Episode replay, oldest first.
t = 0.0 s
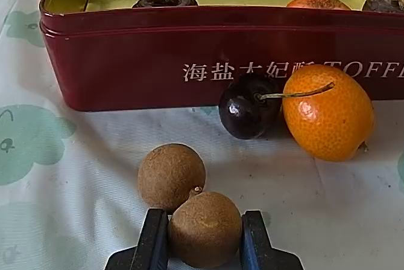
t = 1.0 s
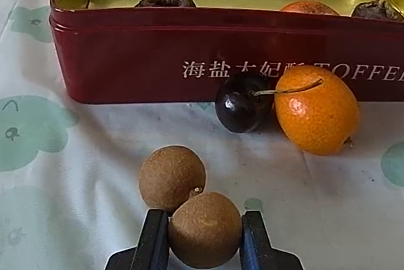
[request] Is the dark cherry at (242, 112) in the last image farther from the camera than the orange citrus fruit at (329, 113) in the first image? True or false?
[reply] True
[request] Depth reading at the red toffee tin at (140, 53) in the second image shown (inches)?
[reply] 6.1 in
